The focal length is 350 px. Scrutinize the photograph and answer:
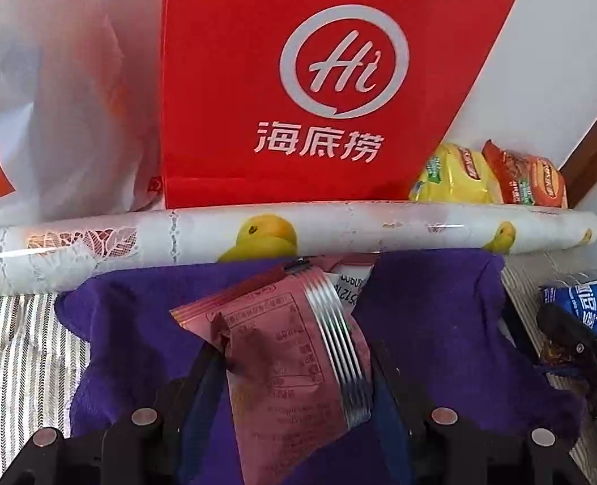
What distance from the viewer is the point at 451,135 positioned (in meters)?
0.417

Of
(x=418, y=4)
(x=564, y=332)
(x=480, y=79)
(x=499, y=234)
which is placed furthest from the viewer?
(x=480, y=79)

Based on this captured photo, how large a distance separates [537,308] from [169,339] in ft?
1.262

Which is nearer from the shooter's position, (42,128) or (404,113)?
(42,128)

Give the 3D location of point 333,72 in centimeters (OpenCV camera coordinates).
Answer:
(2.3, -10.8, 20.2)

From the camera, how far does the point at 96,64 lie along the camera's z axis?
0.171 meters

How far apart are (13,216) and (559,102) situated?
2.200ft

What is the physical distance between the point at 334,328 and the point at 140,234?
0.491ft

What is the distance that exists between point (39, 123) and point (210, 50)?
106 mm

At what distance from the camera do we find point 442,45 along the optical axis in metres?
0.194

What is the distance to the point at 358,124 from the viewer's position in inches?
9.42

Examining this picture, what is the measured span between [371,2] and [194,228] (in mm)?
176

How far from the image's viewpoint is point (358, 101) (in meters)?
0.223

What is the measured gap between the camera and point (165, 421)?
7.0 centimetres

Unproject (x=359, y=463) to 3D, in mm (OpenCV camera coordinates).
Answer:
(40, 141, 189)

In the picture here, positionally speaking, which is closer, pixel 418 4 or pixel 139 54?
pixel 418 4

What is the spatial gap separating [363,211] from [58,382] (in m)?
0.249

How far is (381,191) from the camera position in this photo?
302 millimetres

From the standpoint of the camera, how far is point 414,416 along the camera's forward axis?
0.235 feet

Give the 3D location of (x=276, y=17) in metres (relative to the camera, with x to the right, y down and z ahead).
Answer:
(-0.011, -0.126, 0.164)

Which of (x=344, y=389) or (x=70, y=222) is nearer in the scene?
(x=344, y=389)

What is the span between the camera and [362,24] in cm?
17.7

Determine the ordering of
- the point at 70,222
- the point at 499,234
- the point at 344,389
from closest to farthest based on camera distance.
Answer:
1. the point at 344,389
2. the point at 70,222
3. the point at 499,234
